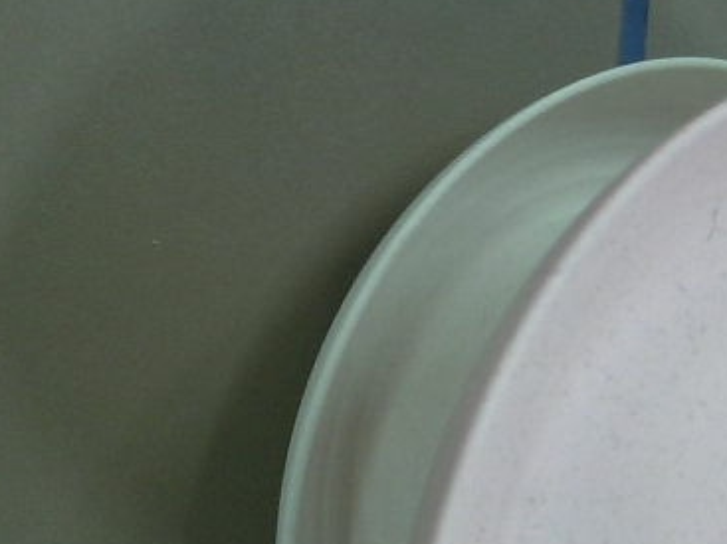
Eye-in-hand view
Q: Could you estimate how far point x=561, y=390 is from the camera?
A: About 0.181 metres.
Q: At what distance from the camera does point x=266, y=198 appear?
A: About 0.210 metres.
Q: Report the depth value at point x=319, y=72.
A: About 0.212 metres.
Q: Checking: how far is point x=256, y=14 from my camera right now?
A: About 0.203 metres.
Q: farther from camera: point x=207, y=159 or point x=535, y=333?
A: Point x=207, y=159.
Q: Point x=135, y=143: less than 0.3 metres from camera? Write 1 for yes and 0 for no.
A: 1
